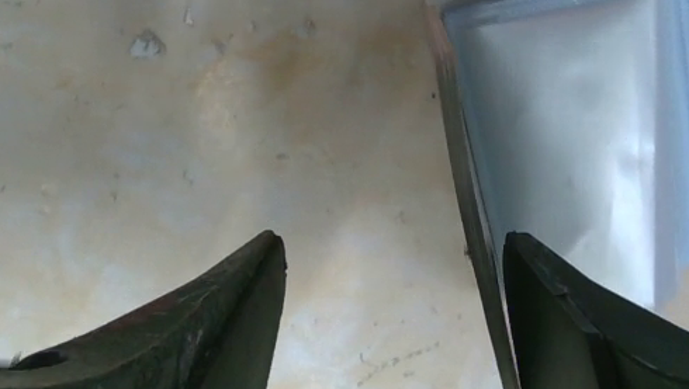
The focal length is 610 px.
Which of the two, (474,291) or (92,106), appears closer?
(92,106)

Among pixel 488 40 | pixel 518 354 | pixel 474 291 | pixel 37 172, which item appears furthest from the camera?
pixel 474 291

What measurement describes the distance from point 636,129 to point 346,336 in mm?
115

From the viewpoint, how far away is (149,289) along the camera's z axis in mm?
202

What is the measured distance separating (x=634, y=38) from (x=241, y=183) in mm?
120

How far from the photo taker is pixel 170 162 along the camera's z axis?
0.606ft

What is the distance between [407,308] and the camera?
207 mm

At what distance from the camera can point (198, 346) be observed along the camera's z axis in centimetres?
9.1

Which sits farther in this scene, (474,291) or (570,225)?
(474,291)

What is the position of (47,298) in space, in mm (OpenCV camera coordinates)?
(-92, 32, 202)

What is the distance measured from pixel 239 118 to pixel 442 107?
5.9 cm

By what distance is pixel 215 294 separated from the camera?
0.343 ft

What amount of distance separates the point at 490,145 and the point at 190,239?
9.6cm

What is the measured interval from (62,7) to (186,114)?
0.042 m

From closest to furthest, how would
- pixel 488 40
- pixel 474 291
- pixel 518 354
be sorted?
pixel 518 354
pixel 488 40
pixel 474 291

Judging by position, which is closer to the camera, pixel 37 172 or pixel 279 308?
pixel 279 308

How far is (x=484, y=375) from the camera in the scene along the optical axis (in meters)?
0.220

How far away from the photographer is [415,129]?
0.597 feet

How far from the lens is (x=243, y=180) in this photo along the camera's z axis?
188mm

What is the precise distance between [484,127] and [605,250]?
50mm

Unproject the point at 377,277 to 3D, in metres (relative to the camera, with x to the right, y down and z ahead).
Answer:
(0.011, 0.027, 0.202)

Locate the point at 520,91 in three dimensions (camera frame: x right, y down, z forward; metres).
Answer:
(0.049, -0.028, 0.162)

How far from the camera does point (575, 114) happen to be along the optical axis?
6.31 inches
